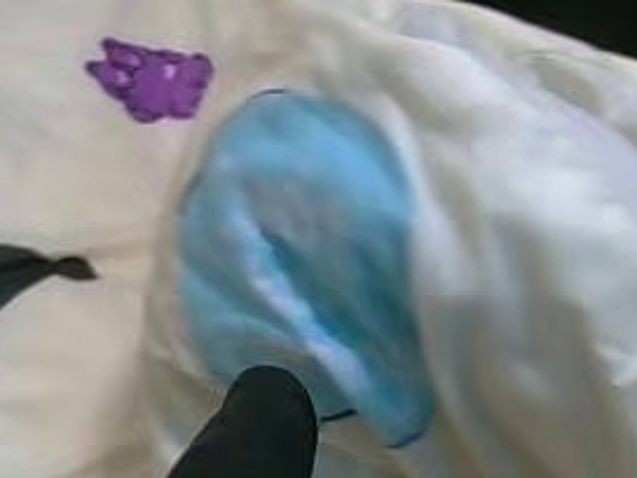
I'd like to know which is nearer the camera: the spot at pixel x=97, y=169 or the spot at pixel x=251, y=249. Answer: the spot at pixel x=251, y=249
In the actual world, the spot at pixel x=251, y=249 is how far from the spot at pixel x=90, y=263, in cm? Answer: 21.1 cm
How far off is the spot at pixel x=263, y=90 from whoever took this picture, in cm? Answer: 25.0 cm
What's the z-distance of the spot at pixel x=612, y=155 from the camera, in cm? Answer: 21.3 cm
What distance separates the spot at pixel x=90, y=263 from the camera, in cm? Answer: 43.4 cm
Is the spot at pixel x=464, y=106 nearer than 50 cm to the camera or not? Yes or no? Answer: yes
